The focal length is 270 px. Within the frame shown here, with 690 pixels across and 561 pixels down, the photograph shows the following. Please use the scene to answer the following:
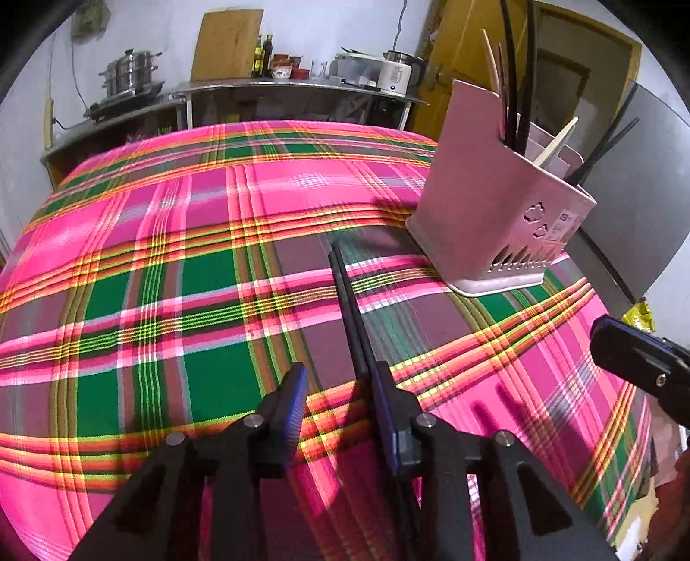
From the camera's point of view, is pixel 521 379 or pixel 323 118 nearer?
pixel 521 379

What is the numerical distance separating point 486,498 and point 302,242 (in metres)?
0.181

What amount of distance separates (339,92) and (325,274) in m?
1.472

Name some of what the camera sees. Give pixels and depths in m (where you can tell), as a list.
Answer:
- plaid table (172, 259): 0.157 m
- metal counter (305, 83): 0.816 m
- steamer pot (130, 76)
- pink utensil basket (487, 225): 0.148 m

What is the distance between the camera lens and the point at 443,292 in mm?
181

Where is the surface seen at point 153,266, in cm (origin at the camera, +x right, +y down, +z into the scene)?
(-13.2, -2.5, 15.0)

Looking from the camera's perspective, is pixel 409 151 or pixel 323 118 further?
pixel 323 118

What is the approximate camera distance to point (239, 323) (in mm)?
139

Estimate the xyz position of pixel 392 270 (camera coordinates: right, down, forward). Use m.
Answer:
(0.036, -0.022, 0.184)

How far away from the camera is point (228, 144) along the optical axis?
29.5 centimetres

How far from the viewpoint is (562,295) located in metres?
0.219

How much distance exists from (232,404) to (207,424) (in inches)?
0.65

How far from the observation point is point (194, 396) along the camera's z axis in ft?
0.356

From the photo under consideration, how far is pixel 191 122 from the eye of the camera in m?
0.759

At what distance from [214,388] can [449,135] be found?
0.724ft

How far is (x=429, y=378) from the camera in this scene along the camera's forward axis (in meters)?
0.137

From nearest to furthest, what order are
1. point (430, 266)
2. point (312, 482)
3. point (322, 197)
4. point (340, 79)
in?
point (312, 482) → point (430, 266) → point (322, 197) → point (340, 79)

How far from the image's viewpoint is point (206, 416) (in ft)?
0.343
